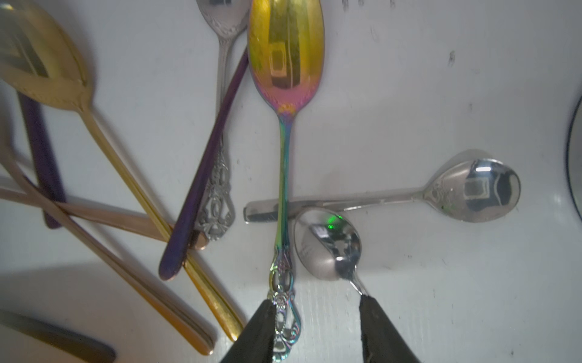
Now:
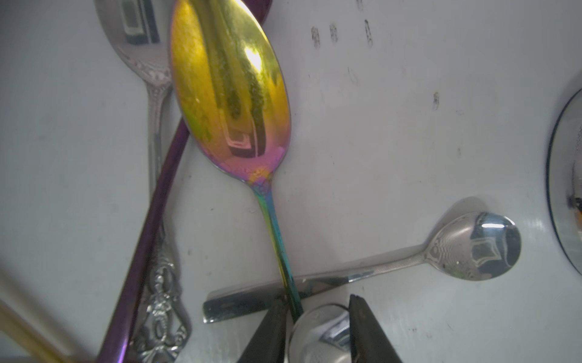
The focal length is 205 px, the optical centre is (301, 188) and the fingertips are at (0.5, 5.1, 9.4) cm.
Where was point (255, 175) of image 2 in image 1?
[284, 108]
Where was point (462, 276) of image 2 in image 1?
[458, 216]
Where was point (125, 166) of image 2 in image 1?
[201, 94]
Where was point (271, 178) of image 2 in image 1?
[296, 112]
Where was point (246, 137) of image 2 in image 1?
[284, 66]
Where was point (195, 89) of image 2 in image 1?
[257, 30]
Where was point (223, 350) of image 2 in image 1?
[256, 244]
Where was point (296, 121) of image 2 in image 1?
[323, 70]
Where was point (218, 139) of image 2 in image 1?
[265, 70]
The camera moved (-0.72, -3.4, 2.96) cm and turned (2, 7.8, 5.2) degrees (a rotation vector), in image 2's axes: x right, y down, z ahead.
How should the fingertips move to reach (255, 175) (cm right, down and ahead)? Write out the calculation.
Same point in image 1: (284, 108)
Lens distortion: small, but non-square pixels can throw off triangulation
Estimated depth: about 9.0 cm
Right of the camera = (x - centre x) * depth / focal length = (255 - 301) * 9.0 / 205 = -2.0 cm
Down from the camera = (y - centre y) * depth / focal length = (175 - 188) * 9.0 / 205 = -0.6 cm
Offset = (right, down, depth) - fingertips = (-2.0, -0.6, 9.0) - (0.5, 5.1, 9.4) = (-2.5, -5.7, -0.4) cm
Is that point where the fingertips would close? no
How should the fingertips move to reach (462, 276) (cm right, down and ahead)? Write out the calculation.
Same point in image 1: (458, 216)
Lens distortion: small
With the camera's turn undone = (458, 216) rotated by (-2, -7.8, -5.2) degrees = (420, 209)
Shift in y = 209 - 276 = -67 px
Pixels from centre = 209 - 188 = 21 px
Depth = (focal length * move down - pixels from centre * move ahead) / shift = (205 * (-3.4) - 21 * 2.96) / (-67) = (-697 - 62.16) / (-67) = -759.16 / (-67) = 11.3 cm
Right of the camera: about 8.9 cm
Down from the camera: about 4.5 cm
Offset = (right, down, depth) - fingertips = (8.9, 4.5, 11.3) - (0.5, 5.1, 9.4) = (8.4, -0.6, 1.9) cm
Is that point where the fingertips would close? no
